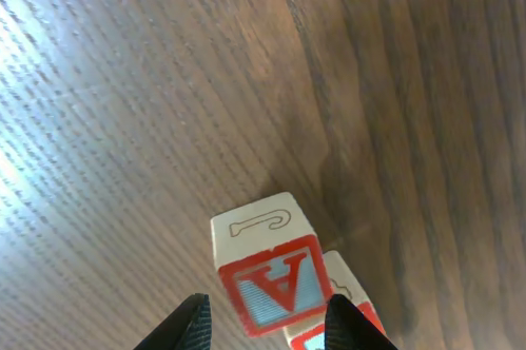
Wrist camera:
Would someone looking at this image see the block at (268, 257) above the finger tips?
yes
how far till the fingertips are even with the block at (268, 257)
0.8 centimetres
